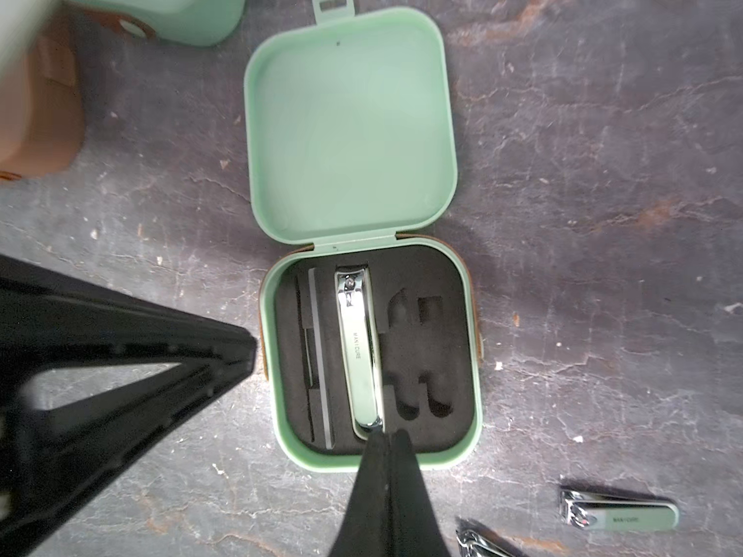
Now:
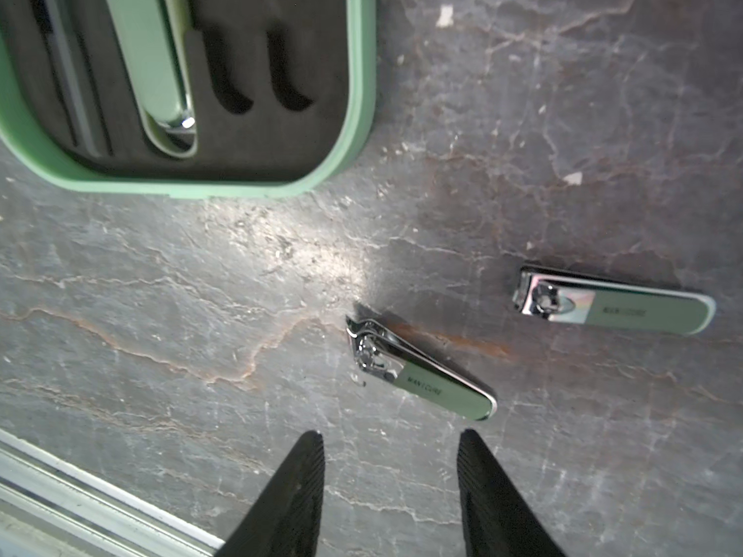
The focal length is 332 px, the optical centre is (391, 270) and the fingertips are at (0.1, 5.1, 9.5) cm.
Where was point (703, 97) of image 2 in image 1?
[633, 399]
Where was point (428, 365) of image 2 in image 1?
out of view
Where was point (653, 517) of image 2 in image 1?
out of view
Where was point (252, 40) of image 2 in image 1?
[413, 380]
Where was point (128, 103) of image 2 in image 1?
[347, 417]
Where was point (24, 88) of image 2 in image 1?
[288, 414]
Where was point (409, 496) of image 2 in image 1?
out of view
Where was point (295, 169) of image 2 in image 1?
[440, 447]
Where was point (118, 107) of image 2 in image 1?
[341, 420]
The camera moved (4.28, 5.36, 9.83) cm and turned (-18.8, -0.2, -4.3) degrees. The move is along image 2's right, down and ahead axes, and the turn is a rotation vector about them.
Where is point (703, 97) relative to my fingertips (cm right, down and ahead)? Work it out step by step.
Match in image 1: (633, 399)
Lens distortion: small, but non-square pixels can throw off triangulation
Depth by eye ≈ 8.4 cm
Right of the camera ≈ 8.0 cm
Down from the camera ≈ -4.1 cm
From the fingertips = (right, down, depth) - fingertips = (8.0, -4.1, 8.4) - (0.1, 5.1, 9.5) = (7.9, -9.2, -1.1) cm
Would the fingertips close on that exact spot? no
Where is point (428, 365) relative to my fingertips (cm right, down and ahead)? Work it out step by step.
Match in image 1: out of view, so can't triangulate
Depth by eye ≈ 11.9 cm
Right of the camera ≈ 1.3 cm
Down from the camera ≈ 3.2 cm
From the fingertips = (right, down, depth) - fingertips = (1.3, 3.2, 11.9) - (0.1, 5.1, 9.5) = (1.2, -1.9, 2.4) cm
Would the fingertips close on that exact spot? no
